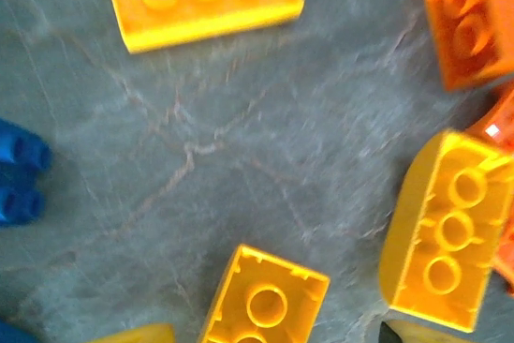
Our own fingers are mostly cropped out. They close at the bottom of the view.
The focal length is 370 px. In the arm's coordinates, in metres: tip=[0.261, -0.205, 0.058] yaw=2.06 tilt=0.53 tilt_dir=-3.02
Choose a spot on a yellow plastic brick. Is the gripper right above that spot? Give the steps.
Yellow plastic brick: pixel (269, 297)
Where the gripper would land: (259, 316)
Offset right in the image ≈ 0.003 m
Offset up in the image ≈ 0.006 m
Image right, in the arm's axes = (cos(yaw), sin(yaw)) = (cos(2.06), sin(2.06)) = (-0.470, 0.883)
Image up, in the arm's axes = (-sin(yaw), cos(yaw)) = (-0.883, -0.470)
Move = offset right * image right + offset up * image up = 0.003 * (-0.470, 0.883) + 0.006 * (-0.883, -0.470) = (-0.007, 0.000) m
Target = tip + move = (0.261, -0.205) + (-0.007, 0.000) = (0.254, -0.205) m
Length of the move = sqrt((-0.007)^2 + 0.000^2) = 0.007 m
Lined up (within 0.02 m)? 0.007 < 0.02, so yes
